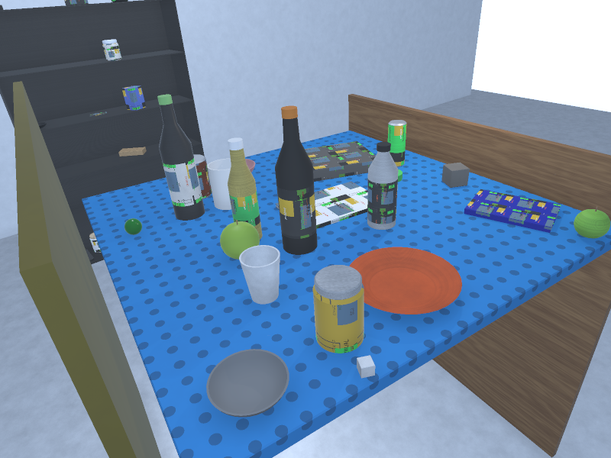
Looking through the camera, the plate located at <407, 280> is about 0.79 m away.
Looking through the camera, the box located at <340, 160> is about 1.27 m away.
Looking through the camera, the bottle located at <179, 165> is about 1.00 m away.
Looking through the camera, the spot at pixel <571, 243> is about 0.87 m away.
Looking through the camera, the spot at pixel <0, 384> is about 1.69 m away.
